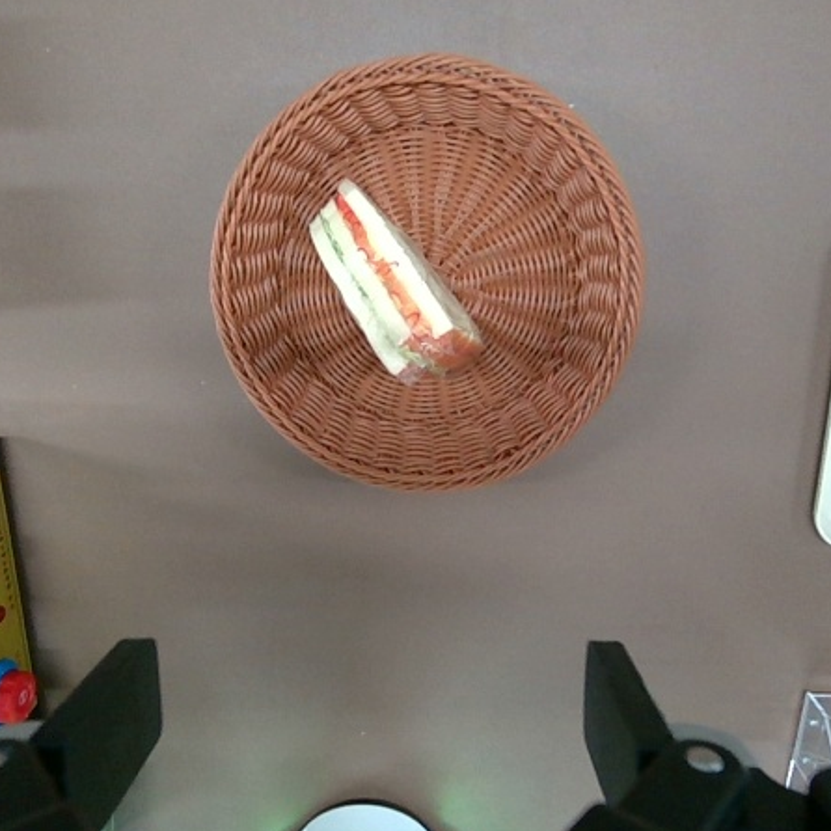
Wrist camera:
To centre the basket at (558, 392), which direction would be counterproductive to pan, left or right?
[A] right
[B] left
[B]
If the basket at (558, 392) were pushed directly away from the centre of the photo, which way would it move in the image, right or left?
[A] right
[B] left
[A]
